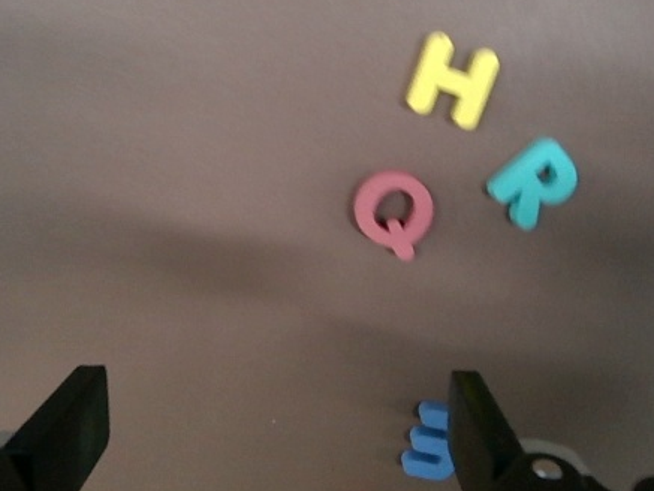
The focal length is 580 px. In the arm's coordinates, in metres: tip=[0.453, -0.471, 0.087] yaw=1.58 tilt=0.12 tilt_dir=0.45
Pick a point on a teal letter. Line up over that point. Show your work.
Teal letter: pixel (539, 175)
Going straight down, the gripper lands at: (281, 277)
Offset right in the image: about 0.113 m
Offset up in the image: about 0.043 m
Image right, in the arm's axes = (cos(yaw), sin(yaw)) = (cos(1.58), sin(1.58)) = (-0.009, 1.000)
Image up, in the arm's axes = (-sin(yaw), cos(yaw)) = (-1.000, -0.009)
Move = offset right * image right + offset up * image up = 0.113 * (-0.009, 1.000) + 0.043 * (-1.000, -0.009) = (-0.044, 0.113) m
New position = tip + move = (0.453, -0.471) + (-0.044, 0.113) = (0.409, -0.358) m
Distance to move = sqrt((-0.044)^2 + 0.113^2) = 0.121 m
Lined up already (within 0.02 m)? 0.121 >= 0.02, so no
